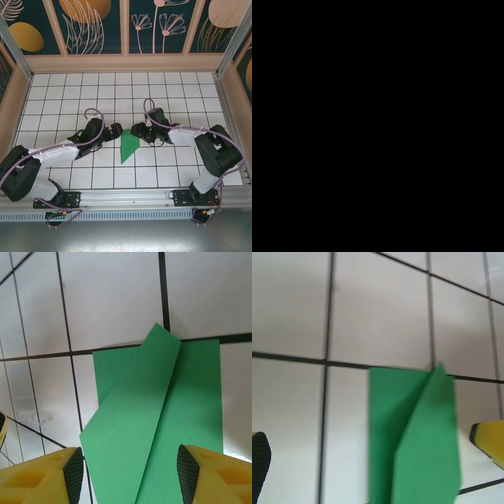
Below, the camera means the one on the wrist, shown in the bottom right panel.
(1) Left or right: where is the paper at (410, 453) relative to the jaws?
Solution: For the paper at (410, 453), it's right.
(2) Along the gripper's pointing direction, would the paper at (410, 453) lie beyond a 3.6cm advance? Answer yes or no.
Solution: yes
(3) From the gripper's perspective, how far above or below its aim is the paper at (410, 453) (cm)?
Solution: Should be 8.3cm down.
